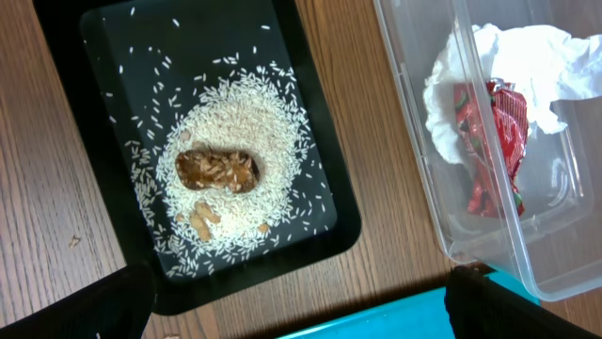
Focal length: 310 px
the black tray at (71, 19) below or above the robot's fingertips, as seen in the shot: above
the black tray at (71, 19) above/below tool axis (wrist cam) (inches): up 2.9
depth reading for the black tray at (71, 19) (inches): 9.8
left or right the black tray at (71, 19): left
